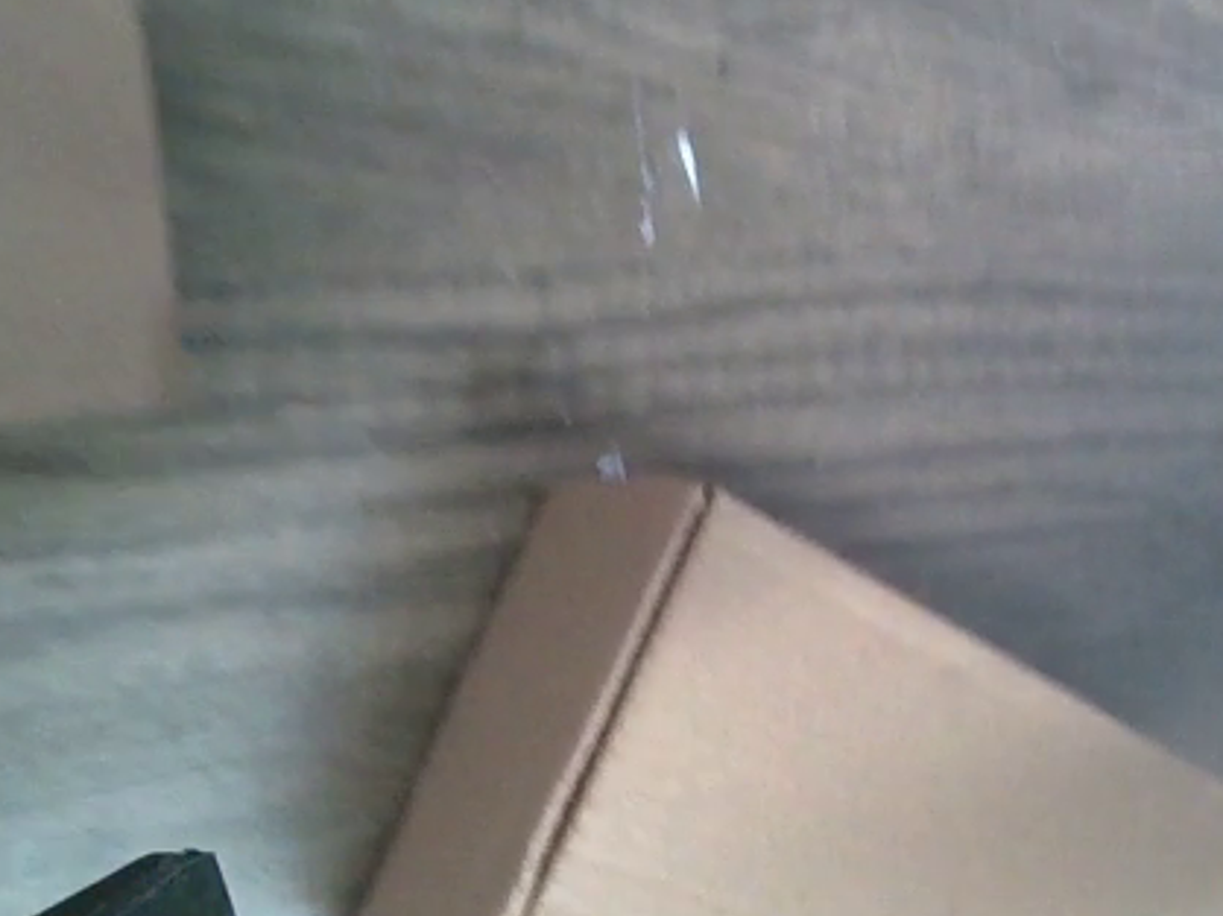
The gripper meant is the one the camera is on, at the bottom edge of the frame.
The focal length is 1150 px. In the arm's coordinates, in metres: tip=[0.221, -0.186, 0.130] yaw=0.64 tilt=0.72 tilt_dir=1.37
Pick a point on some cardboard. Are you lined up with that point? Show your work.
Cardboard: at (759, 864)
Spot straight below the gripper: (374, 717)
Error right in the picture ≈ 0.044 m
Error up in the picture ≈ -0.021 m
Picture right, in the arm's axes = (cos(yaw), sin(yaw)) = (cos(0.64), sin(0.64)) = (0.802, 0.597)
Picture up, in the arm's axes = (-sin(yaw), cos(yaw)) = (-0.597, 0.802)
Move = error right × picture right + error up × picture up = 0.044 × (0.802, 0.597) + (-0.021) × (-0.597, 0.802) = (0.048, 0.009) m
Goal = tip + move = (0.221, -0.186) + (0.048, 0.009) = (0.269, -0.177) m
Distance to move = √(0.048² + 0.009²) = 0.049 m
Lined up (within 0.02 m)? 0.049 ≥ 0.02, so no
